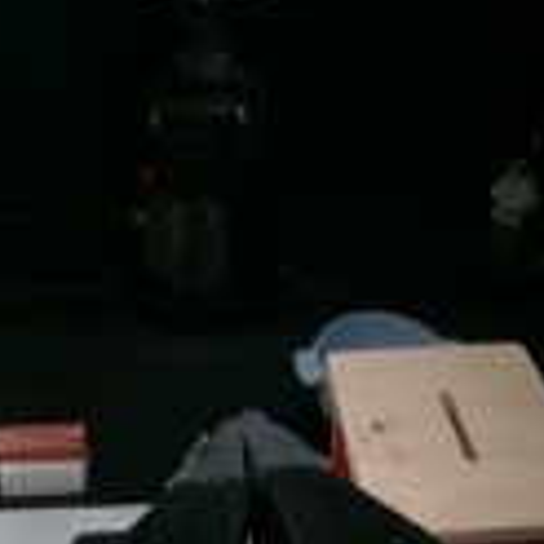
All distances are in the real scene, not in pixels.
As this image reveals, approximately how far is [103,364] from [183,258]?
0.110 m

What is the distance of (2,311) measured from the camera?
71.1 cm

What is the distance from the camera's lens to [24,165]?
840 mm

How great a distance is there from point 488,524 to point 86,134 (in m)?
0.619

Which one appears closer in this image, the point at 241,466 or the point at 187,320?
the point at 241,466

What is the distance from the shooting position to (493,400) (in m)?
0.464

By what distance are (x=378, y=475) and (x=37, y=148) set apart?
588mm

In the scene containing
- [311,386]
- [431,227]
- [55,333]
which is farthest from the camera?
[431,227]

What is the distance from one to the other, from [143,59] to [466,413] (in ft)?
1.727

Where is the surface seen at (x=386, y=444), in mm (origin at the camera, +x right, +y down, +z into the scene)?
(70, 79, 425)

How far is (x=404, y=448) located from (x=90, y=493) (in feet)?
0.829

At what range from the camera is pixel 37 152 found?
2.746 ft

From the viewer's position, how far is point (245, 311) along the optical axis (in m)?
0.712

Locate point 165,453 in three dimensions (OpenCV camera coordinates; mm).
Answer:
(-89, 114, 568)

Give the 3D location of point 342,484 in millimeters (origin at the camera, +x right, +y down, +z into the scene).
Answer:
(11, 25, 106)

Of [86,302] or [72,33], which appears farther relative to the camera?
[72,33]

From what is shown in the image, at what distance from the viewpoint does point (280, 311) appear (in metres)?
0.744

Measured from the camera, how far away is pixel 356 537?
0.300ft

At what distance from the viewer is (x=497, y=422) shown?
1.462 feet

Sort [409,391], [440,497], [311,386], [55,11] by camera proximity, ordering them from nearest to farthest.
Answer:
[440,497] → [409,391] → [311,386] → [55,11]

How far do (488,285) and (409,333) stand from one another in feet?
0.585

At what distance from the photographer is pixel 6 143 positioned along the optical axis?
82.8 centimetres

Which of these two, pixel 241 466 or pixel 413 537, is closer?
pixel 413 537
